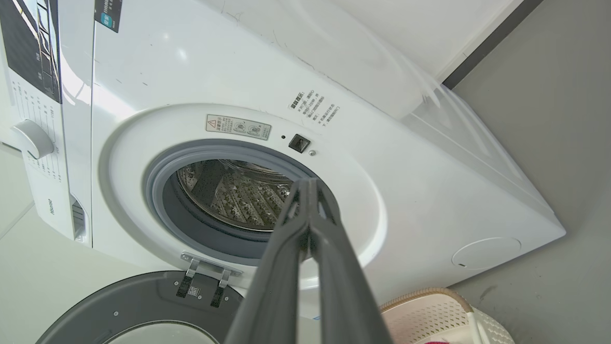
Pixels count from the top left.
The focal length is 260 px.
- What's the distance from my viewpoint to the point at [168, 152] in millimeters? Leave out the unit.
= 363
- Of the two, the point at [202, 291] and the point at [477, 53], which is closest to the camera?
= point at [202, 291]
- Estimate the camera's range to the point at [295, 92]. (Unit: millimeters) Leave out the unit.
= 267
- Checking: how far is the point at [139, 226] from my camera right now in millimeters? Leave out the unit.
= 504
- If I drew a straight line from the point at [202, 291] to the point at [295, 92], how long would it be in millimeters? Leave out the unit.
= 490
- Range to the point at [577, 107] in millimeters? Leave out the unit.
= 483
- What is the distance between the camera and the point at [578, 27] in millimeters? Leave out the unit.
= 535
